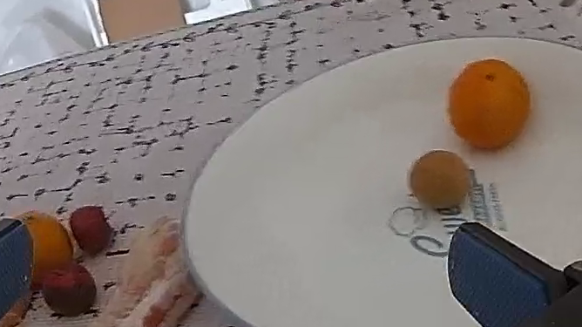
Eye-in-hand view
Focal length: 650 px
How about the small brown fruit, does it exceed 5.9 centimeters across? No.
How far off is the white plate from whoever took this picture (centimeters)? 27.3
